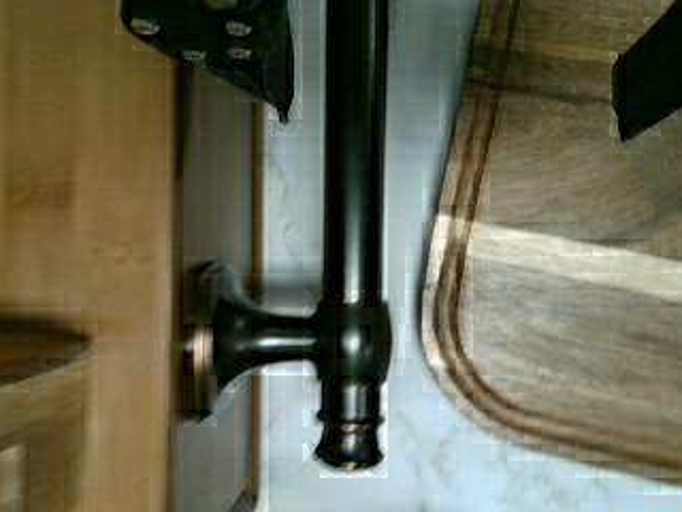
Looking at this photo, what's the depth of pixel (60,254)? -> About 7.2 inches.
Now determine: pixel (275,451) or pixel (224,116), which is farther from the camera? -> Pixel (275,451).
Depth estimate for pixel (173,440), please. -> About 7.4 inches.
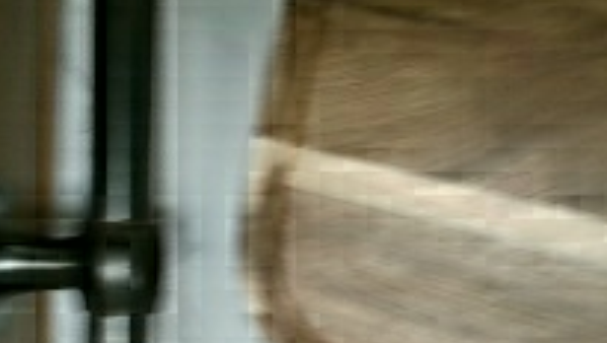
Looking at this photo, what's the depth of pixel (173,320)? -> About 13.9 inches.
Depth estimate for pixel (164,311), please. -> About 13.9 inches.
